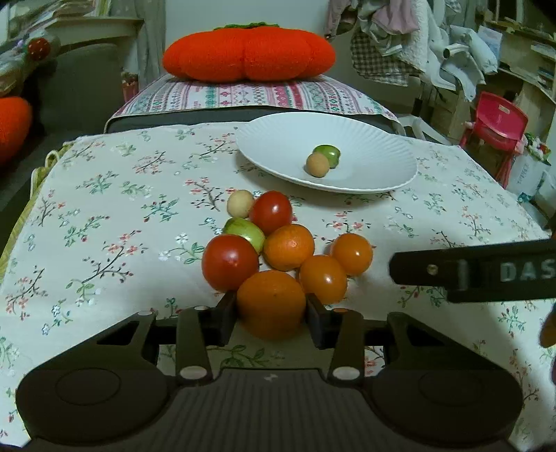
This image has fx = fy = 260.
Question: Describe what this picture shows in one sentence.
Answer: A black gripper holds a round orange fruit or vegetable beside a cluster of similar ones on a table with a floral-patterned cover, with a white dish behind them.

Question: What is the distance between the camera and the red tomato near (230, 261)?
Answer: 0.156 meters.

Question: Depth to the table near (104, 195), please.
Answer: 0.246 meters.

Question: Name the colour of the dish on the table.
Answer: White

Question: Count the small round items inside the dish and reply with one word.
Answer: Two

